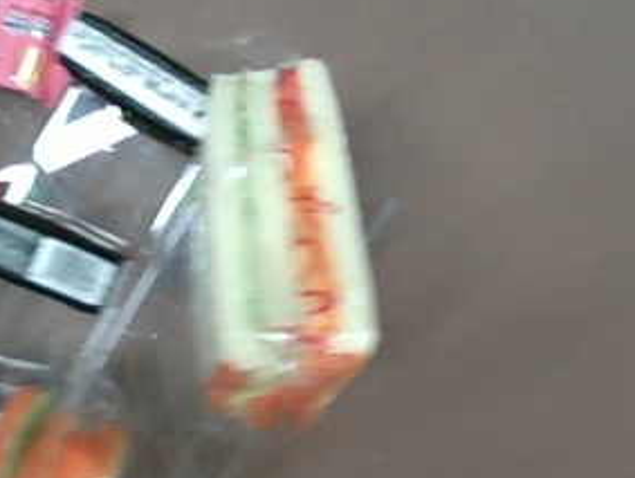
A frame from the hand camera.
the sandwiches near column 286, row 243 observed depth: 0.293 m.
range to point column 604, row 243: 0.540 m.
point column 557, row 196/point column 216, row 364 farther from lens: Point column 557, row 196.
